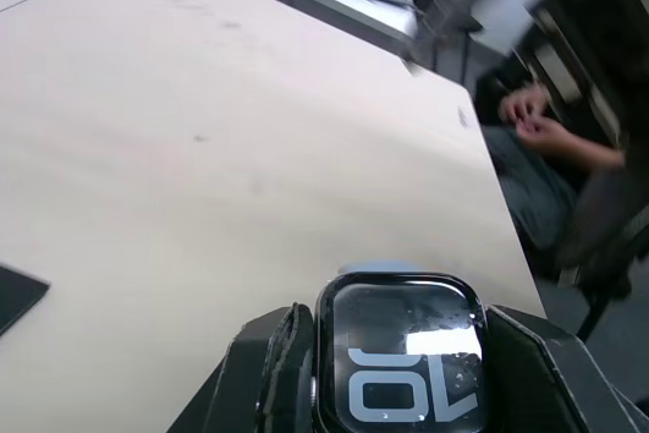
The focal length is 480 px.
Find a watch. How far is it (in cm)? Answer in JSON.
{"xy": [406, 409], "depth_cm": 8.2}
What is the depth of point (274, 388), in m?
0.071
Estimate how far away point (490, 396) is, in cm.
8.6
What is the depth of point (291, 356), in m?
0.081
